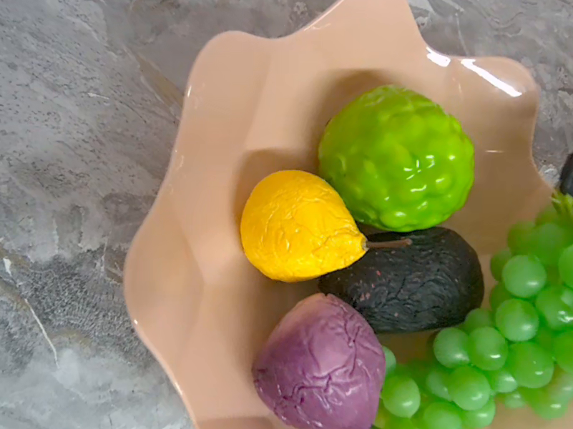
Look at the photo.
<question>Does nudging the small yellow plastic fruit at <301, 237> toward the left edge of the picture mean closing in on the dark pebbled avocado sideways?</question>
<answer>no</answer>
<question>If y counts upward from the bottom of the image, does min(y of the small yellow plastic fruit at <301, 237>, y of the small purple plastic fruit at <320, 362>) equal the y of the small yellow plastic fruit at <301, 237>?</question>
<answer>no</answer>
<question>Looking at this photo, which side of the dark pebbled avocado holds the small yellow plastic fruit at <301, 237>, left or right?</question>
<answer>left</answer>
